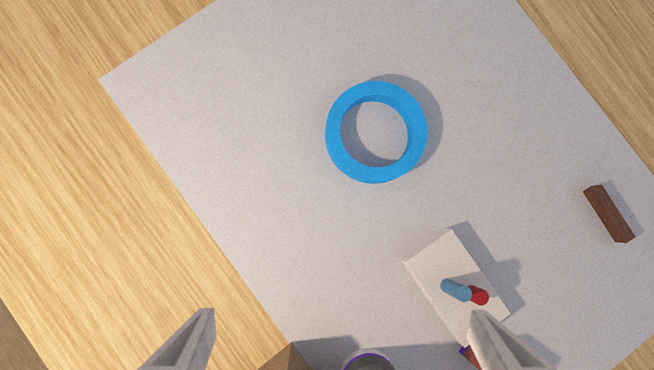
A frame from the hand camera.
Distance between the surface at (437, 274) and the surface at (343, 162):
14.7 cm
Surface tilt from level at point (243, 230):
0°
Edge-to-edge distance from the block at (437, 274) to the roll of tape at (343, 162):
7.3 cm
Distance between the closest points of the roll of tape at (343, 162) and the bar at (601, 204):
18.6 cm
